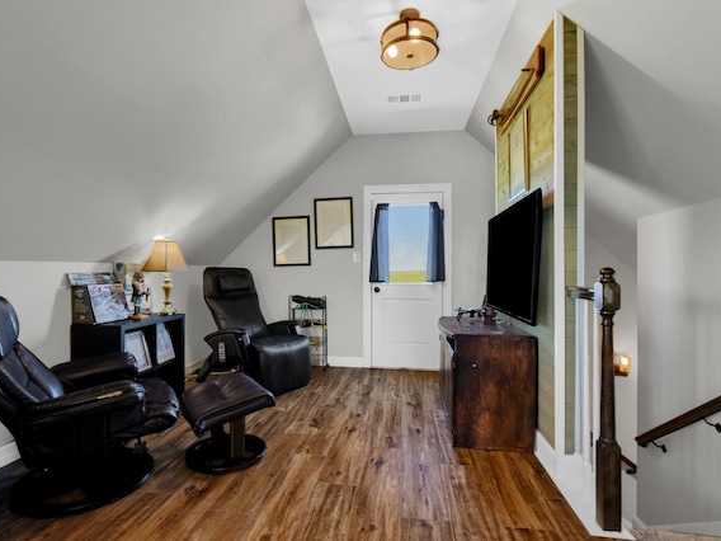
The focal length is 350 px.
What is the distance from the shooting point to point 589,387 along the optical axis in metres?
1.75

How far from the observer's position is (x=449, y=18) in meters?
2.16

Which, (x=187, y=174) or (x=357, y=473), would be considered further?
(x=187, y=174)

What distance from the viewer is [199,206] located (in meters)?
2.87

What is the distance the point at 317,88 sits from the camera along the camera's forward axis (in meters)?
2.76

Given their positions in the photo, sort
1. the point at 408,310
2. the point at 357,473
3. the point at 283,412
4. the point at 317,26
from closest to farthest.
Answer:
the point at 357,473, the point at 317,26, the point at 283,412, the point at 408,310

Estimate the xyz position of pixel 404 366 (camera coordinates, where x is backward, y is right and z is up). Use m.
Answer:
(-3.94, 0.49, -1.08)

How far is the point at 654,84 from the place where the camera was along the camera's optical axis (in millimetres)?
1669

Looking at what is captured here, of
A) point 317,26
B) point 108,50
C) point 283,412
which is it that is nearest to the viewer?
point 108,50

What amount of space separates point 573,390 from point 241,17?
8.57ft

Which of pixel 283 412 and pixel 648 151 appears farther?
pixel 283 412

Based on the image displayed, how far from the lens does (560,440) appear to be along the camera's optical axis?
6.08 ft

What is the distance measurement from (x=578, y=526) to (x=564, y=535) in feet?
0.34

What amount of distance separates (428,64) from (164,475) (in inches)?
121

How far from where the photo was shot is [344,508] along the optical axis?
160 centimetres

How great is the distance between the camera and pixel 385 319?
3.96 m

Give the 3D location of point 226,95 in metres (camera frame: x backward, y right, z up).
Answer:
(-2.14, -0.84, 1.09)

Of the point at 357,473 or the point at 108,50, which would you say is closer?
the point at 108,50

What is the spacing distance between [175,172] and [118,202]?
0.41 m

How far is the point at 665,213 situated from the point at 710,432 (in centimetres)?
138

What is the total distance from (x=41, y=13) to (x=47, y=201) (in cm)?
98

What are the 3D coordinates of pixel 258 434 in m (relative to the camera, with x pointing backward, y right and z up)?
(-2.30, -0.69, -1.11)

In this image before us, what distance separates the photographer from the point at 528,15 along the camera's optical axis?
199cm
